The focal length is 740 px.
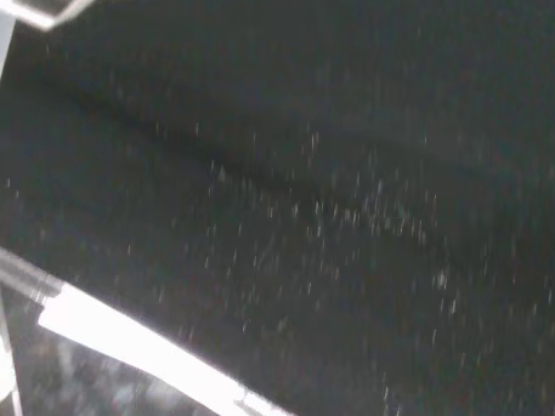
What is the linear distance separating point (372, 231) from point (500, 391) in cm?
9.4

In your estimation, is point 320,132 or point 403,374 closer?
point 403,374

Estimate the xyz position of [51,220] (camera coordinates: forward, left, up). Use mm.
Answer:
(330, 100, -5)

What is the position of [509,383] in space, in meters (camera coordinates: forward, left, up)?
(0.283, -0.086, -0.066)

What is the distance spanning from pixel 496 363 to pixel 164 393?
4.99 inches

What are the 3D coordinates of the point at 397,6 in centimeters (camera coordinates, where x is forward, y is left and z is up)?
(54.6, -8.9, 14.9)

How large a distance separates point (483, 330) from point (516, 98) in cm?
20.0

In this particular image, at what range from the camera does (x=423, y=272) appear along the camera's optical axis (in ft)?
1.07

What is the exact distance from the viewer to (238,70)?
453 millimetres

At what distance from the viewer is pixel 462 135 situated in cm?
41.7

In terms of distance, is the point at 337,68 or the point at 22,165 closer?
the point at 22,165

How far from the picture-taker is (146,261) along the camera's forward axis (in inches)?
12.38

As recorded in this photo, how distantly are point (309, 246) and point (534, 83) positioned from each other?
22.5cm

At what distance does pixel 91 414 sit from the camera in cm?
25.1

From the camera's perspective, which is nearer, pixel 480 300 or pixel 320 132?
pixel 480 300

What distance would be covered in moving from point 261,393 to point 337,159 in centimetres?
15.7

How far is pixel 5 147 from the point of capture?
0.37 metres

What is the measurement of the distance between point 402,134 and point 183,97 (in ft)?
0.41

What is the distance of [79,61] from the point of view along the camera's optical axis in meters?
0.45

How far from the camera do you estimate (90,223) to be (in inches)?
13.00

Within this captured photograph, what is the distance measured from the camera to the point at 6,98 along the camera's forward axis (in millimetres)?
406

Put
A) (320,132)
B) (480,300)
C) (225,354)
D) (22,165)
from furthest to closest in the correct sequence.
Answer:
(320,132) → (22,165) → (480,300) → (225,354)

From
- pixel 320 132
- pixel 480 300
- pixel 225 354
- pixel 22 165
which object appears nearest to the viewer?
pixel 225 354
